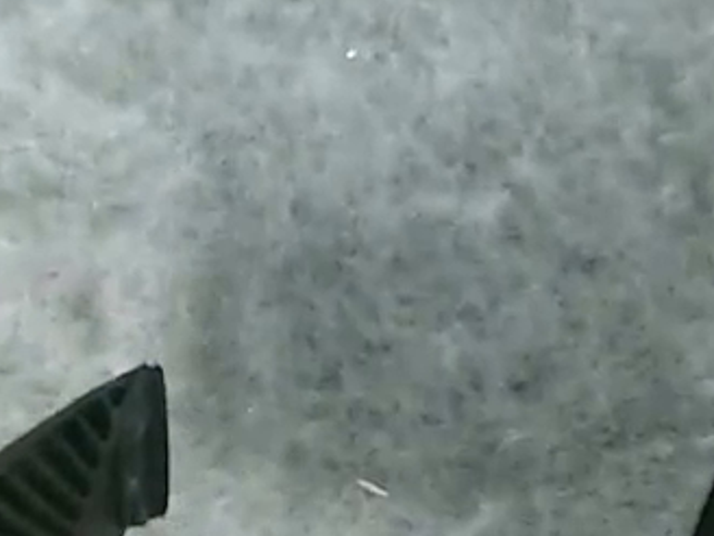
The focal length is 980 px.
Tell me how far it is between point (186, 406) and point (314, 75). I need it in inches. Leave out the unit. 2.0
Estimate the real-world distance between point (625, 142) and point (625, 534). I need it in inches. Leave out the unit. 2.2
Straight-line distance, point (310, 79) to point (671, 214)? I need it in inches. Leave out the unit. 2.1
